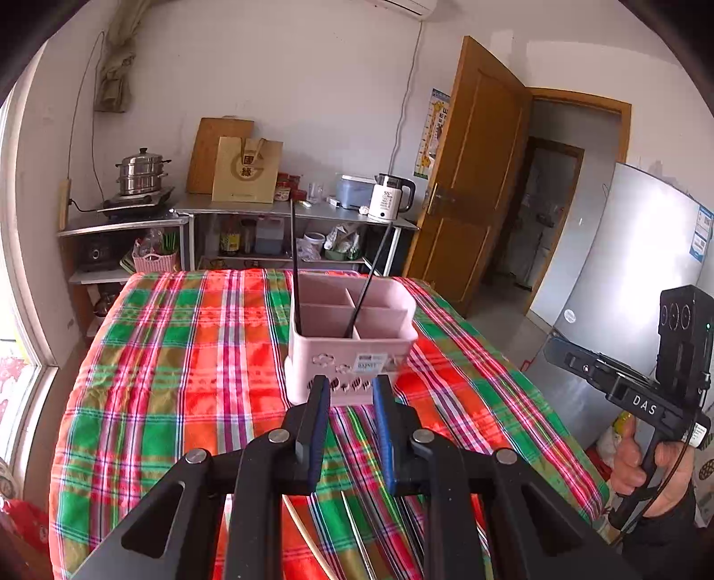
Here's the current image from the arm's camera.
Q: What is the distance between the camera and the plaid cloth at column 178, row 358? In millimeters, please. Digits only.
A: 335
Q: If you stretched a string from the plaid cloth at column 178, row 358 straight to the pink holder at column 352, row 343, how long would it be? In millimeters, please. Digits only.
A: 257
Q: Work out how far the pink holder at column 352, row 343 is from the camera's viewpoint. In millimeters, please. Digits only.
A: 294
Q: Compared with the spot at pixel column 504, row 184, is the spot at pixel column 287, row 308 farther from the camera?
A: no
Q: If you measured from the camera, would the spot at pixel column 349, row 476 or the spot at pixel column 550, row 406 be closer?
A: spot at pixel column 349, row 476
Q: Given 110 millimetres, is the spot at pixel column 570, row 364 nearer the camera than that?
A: no
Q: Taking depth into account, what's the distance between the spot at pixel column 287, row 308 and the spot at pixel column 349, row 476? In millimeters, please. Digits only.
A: 334
